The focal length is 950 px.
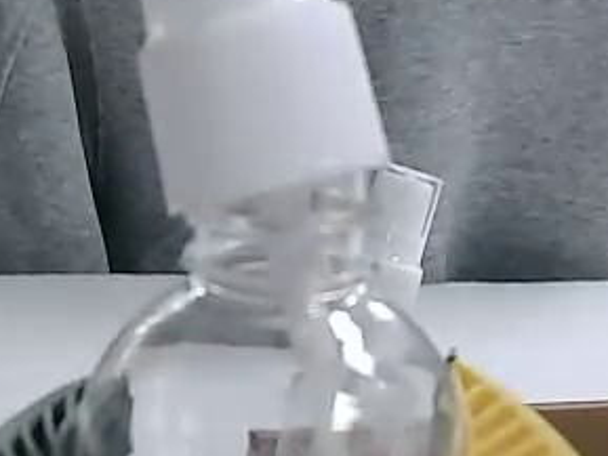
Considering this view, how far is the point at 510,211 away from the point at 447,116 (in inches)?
2.69

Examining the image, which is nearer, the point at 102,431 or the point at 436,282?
the point at 102,431

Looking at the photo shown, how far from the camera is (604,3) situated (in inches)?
18.38

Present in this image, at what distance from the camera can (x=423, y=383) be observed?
12.9cm

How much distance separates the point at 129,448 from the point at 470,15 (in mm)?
364

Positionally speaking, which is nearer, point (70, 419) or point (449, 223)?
point (70, 419)

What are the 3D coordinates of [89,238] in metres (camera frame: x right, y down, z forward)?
(-0.110, 0.006, 0.480)

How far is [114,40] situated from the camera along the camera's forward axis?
453 mm

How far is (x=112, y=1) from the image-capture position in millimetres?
444

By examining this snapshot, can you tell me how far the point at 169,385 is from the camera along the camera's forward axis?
12.5 cm

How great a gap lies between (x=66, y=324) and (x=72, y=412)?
30.2 cm

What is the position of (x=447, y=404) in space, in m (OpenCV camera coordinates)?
(0.019, 0.024, 0.132)

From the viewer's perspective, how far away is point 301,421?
120mm

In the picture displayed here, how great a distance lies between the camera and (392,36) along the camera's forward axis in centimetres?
44.7

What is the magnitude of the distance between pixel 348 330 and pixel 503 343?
0.345 m

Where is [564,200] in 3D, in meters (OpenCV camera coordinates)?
(0.136, -0.015, 0.507)

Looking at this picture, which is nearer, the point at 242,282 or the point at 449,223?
the point at 242,282

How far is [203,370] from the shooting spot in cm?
12.3

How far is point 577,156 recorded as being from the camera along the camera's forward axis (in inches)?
19.65

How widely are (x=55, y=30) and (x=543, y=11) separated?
235 millimetres
